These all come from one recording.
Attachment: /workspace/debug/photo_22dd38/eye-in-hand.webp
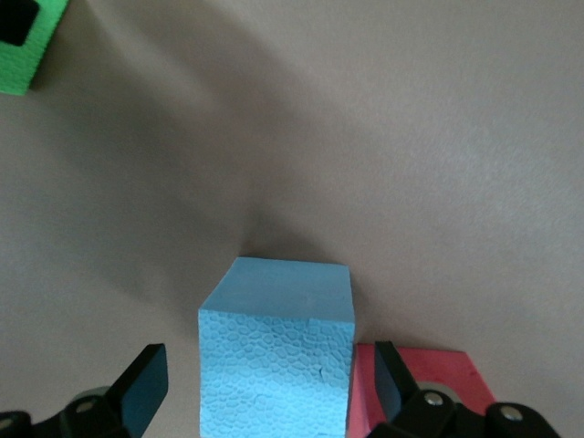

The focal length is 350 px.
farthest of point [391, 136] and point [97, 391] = point [391, 136]
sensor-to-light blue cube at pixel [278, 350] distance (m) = 0.123
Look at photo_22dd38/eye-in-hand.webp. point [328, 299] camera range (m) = 0.138
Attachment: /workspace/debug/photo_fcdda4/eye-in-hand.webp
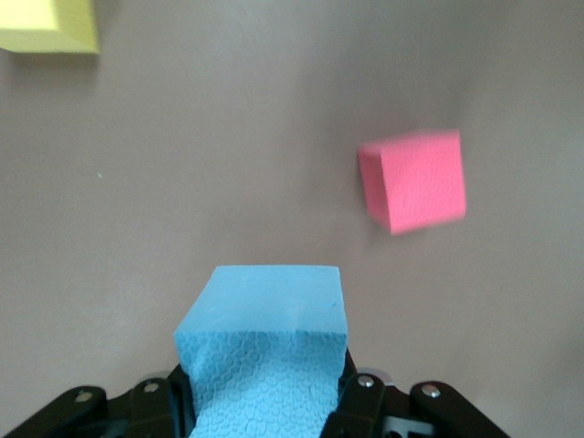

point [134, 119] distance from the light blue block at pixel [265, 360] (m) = 0.237
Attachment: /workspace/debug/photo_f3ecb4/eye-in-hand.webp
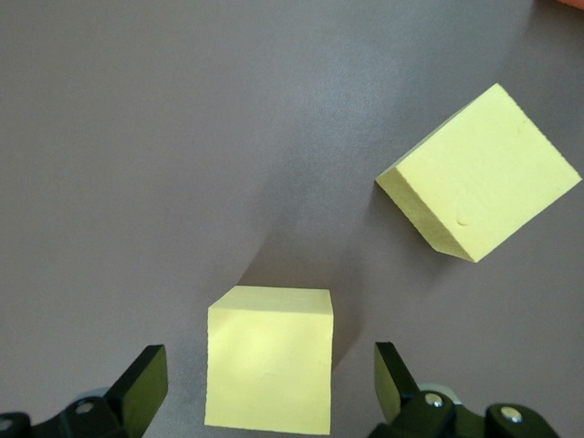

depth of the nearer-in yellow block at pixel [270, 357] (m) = 0.159
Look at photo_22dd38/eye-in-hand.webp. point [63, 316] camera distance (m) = 0.200
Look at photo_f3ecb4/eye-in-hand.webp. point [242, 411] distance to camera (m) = 0.159
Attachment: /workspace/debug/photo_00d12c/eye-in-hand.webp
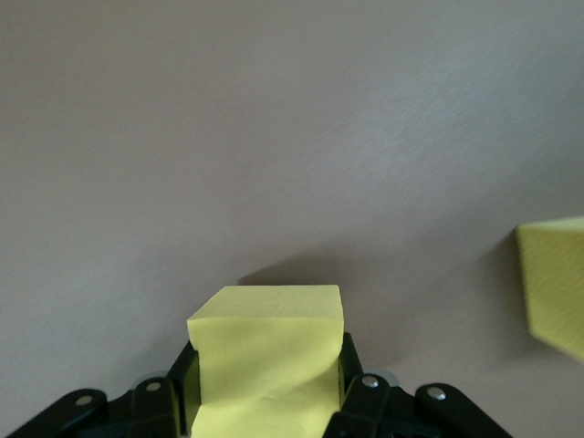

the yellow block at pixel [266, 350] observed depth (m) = 0.129
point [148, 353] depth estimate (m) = 0.207
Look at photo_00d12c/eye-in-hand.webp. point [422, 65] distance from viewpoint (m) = 0.193
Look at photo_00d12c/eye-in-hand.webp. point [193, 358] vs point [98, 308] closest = point [193, 358]
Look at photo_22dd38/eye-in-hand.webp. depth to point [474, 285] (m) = 0.178
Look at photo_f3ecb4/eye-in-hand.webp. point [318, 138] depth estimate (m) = 0.228
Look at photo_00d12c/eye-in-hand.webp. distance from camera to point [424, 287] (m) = 0.197
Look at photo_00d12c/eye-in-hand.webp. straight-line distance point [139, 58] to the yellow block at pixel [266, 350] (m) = 0.179
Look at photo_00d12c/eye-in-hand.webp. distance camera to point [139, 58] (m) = 0.203
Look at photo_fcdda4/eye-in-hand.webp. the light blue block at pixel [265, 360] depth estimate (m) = 0.119
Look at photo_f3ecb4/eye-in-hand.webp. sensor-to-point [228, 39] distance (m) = 0.231
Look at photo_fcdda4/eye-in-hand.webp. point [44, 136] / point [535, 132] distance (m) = 0.413
